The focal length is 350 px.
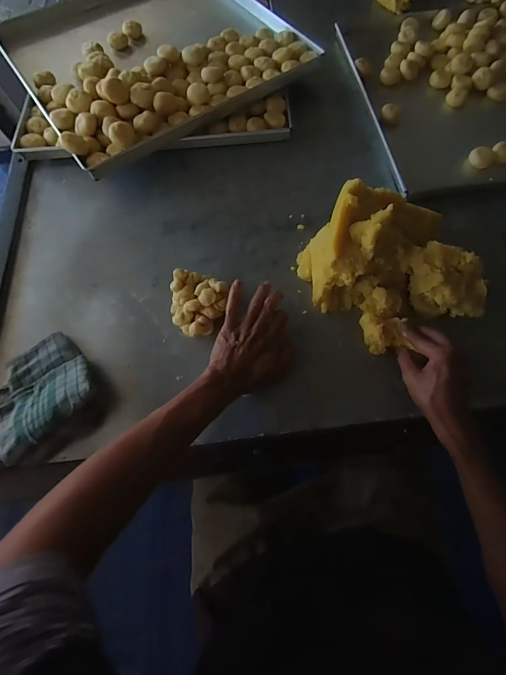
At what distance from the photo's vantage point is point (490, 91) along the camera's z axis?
612 mm

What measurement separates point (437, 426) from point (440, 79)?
681mm

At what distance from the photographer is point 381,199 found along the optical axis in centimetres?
46.1

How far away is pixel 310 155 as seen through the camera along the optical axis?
24.19 inches

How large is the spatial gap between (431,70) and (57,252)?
80.5 cm

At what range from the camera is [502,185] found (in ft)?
1.712

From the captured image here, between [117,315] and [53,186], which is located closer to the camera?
[117,315]

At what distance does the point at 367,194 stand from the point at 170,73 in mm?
487

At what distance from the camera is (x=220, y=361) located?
0.465 metres

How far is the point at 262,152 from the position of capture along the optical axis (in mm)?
606

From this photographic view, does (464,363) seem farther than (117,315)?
Yes

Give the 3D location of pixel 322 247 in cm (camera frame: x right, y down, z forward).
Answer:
(10.3, -13.3, 48.9)

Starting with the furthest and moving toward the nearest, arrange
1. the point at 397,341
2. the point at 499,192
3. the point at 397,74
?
1. the point at 397,74
2. the point at 499,192
3. the point at 397,341

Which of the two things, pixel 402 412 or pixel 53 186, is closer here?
pixel 402 412

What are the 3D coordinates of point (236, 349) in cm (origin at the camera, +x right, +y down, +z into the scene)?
(-2.0, 1.3, 47.1)

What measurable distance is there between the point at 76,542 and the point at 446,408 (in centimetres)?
37.2

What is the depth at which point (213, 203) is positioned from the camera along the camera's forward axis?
584 millimetres

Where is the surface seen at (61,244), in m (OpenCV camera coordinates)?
(-0.321, -0.161, 0.600)

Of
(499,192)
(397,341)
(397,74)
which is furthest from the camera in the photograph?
(397,74)

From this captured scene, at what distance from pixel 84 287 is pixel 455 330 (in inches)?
25.99

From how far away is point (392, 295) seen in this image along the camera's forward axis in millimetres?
478

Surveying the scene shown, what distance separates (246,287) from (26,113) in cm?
56.0

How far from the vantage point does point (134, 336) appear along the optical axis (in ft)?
1.760
